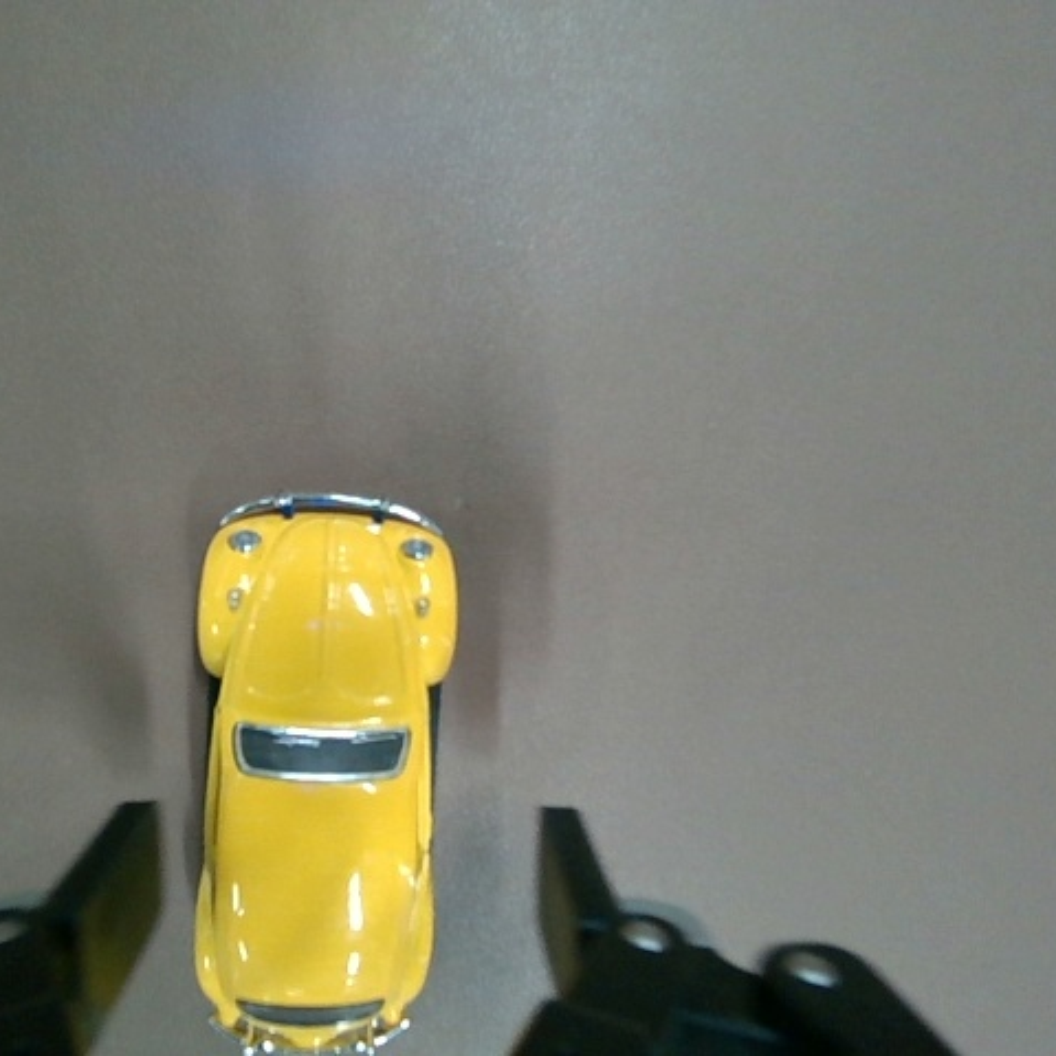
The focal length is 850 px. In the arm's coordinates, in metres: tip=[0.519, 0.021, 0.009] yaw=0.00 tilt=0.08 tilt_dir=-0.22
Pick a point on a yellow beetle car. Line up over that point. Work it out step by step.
Yellow beetle car: at (322, 771)
Going straight down, the gripper lands at: (356, 841)
Offset right in the picture ≈ -0.006 m
Offset up in the picture ≈ 0.024 m
Picture right, in the arm's axes = (cos(yaw), sin(yaw)) = (cos(0.00), sin(0.00)) = (1.000, 0.000)
Picture up, in the arm's axes = (-sin(yaw), cos(yaw)) = (0.000, 1.000)
Move = offset right × picture right + offset up × picture up = -0.006 × (1.000, 0.000) + 0.024 × (0.000, 1.000) = (-0.006, 0.024) m
New position = tip + move = (0.519, 0.021) + (-0.006, 0.024) = (0.513, 0.045) m
Distance to move = √((-0.006)² + 0.024²) = 0.025 m
Lined up before moving (within 0.02 m)? 0.025 ≥ 0.02, so no
